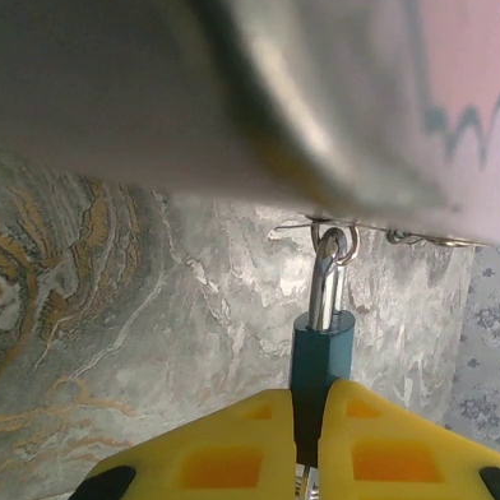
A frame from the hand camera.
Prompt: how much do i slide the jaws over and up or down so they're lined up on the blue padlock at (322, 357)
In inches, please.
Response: 0.1 inches right, then 0.5 inches up

